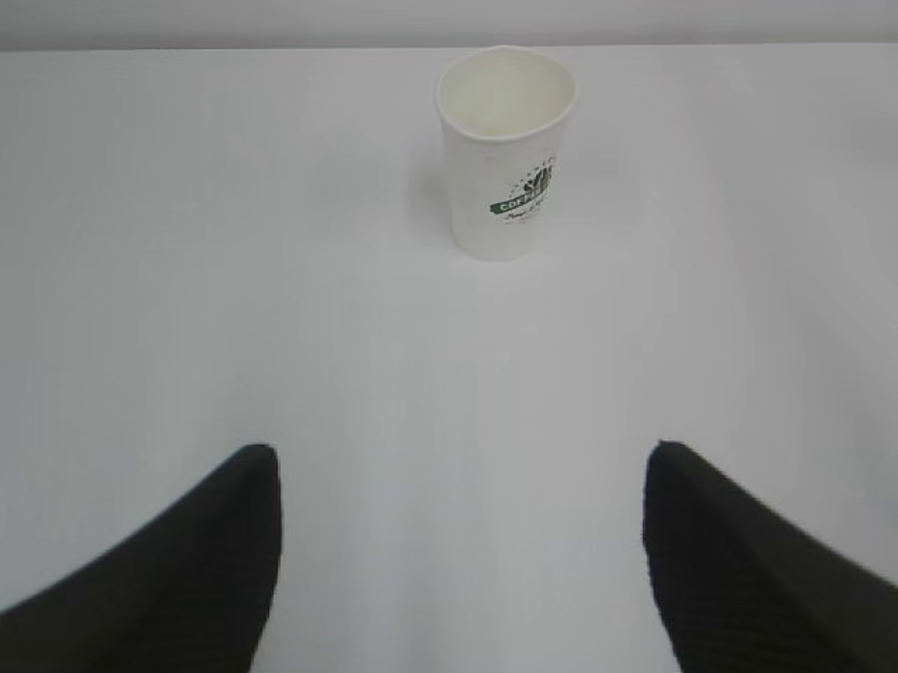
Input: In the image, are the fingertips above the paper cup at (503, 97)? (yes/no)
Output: no
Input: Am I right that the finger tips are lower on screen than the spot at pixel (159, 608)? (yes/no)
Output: no
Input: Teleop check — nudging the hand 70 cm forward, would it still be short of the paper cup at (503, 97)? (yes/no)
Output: no
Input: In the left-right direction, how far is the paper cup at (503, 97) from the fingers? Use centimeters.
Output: 3.0 cm right
